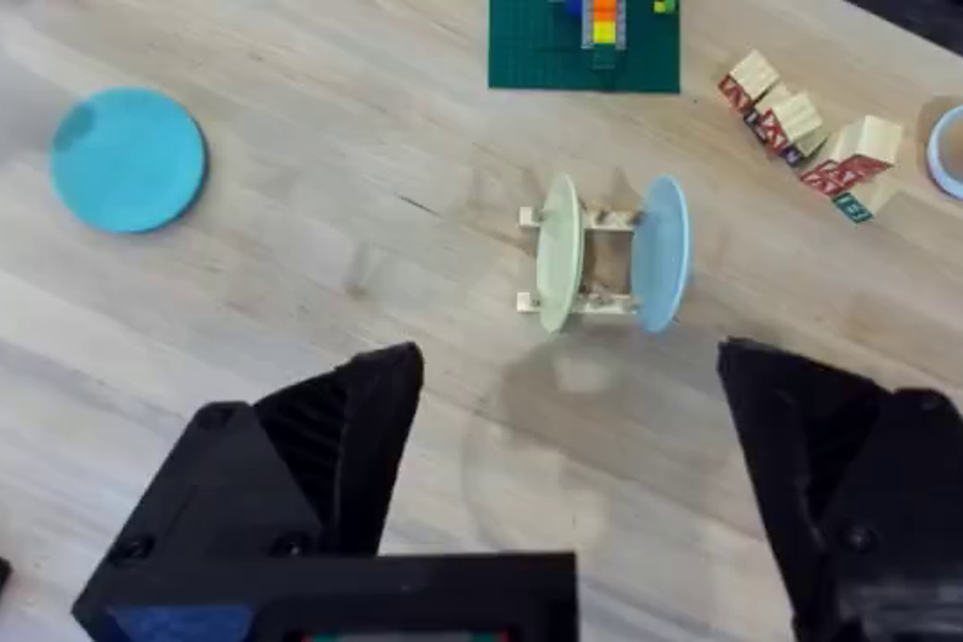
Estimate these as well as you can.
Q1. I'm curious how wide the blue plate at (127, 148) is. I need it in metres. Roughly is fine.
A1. 0.12

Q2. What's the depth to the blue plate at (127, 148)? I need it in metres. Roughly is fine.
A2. 0.51

